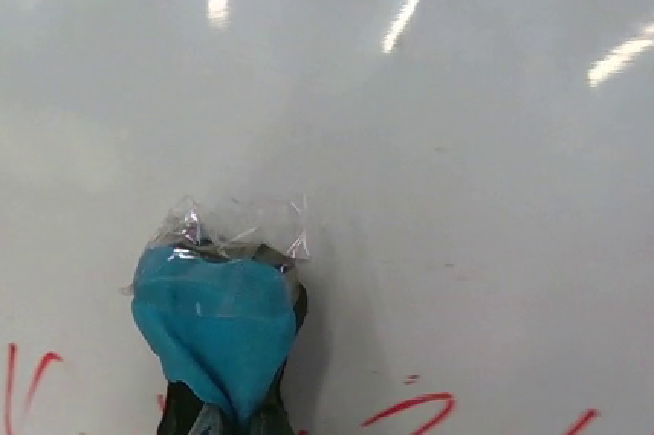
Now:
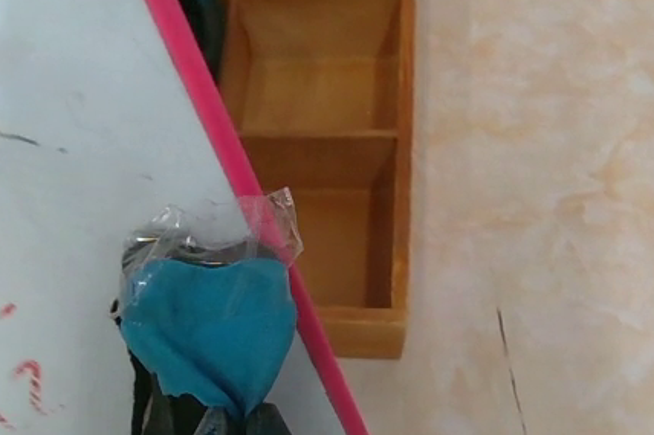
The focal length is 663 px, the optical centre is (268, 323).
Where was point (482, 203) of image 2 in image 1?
out of view
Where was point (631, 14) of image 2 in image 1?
out of view
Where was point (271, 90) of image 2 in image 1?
out of view
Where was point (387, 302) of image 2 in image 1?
out of view
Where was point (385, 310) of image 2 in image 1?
out of view
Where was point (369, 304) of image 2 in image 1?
out of view
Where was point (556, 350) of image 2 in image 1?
out of view
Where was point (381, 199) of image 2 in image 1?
out of view
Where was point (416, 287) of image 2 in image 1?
out of view
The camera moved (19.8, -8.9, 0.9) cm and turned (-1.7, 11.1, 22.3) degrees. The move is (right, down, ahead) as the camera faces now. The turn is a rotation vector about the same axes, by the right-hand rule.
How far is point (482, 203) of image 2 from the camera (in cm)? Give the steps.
In image 1: out of view, so can't triangulate
Estimated depth ≈ 32.4 cm
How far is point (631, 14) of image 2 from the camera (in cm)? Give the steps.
In image 1: out of view, so can't triangulate
Estimated depth ≈ 35.1 cm
